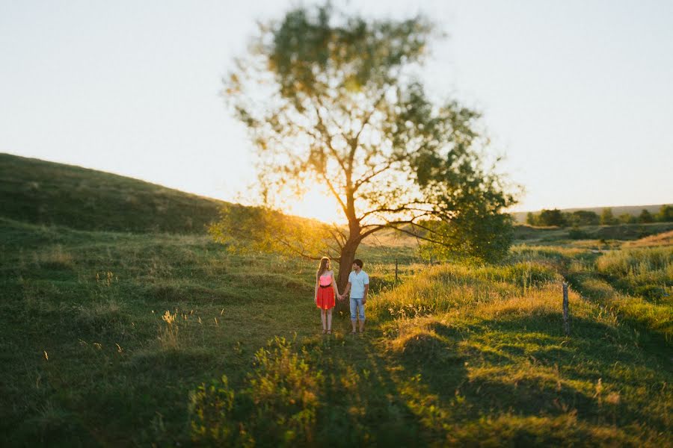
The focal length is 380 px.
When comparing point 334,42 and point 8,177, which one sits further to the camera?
point 8,177

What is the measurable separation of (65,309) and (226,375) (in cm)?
798

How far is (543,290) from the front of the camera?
1575cm

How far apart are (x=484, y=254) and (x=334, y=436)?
29.5 ft

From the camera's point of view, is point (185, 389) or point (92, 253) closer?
point (185, 389)

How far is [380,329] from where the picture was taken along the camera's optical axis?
39.5ft

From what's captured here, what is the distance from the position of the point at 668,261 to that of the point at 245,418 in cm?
2915

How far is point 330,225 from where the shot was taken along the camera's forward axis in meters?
14.9

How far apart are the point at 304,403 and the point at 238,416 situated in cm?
115

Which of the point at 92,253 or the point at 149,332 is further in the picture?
the point at 92,253

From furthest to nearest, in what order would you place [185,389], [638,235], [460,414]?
[638,235] > [185,389] > [460,414]

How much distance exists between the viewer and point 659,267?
935 inches

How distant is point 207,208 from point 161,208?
205 inches

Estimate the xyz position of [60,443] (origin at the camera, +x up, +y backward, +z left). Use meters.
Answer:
(-3.58, -6.19, 4.50)

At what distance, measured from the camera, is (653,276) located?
1977 centimetres

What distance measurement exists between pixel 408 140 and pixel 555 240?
186ft

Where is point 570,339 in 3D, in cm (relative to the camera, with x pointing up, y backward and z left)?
(-313, -1027, -634)

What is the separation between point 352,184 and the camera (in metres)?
13.2

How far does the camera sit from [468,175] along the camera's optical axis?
11648 mm

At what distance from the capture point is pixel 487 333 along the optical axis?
35.2ft

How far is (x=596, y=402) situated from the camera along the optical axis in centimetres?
673

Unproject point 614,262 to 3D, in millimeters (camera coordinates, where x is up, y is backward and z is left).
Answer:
(-2541, -25031, -18328)

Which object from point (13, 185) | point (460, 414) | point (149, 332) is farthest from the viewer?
point (13, 185)
